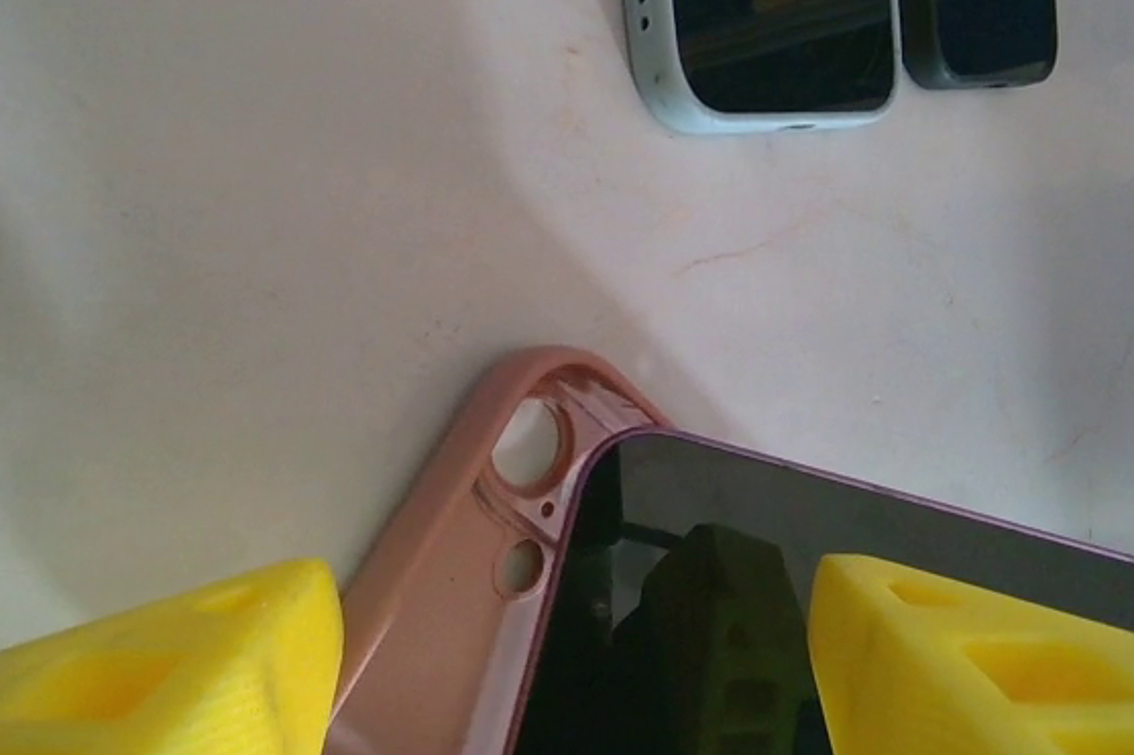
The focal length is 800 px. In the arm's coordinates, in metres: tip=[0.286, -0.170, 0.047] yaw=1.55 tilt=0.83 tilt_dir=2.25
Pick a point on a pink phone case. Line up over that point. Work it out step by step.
Pink phone case: at (444, 642)
Spot straight below the gripper: (456, 553)
Error right in the picture ≈ -0.001 m
Error up in the picture ≈ -0.013 m
Picture right, in the arm's axes = (cos(yaw), sin(yaw)) = (cos(1.55), sin(1.55)) = (0.021, 1.000)
Picture up, in the arm's axes = (-sin(yaw), cos(yaw)) = (-1.000, 0.021)
Move = error right × picture right + error up × picture up = -0.001 × (0.021, 1.000) + (-0.013) × (-1.000, 0.021) = (0.013, -0.001) m
New position = tip + move = (0.286, -0.170) + (0.013, -0.001) = (0.299, -0.171) m
Distance to move = √(0.013² + (-0.001)²) = 0.013 m
Lined up to begin with (within 0.02 m)? 0.013 < 0.02, so yes
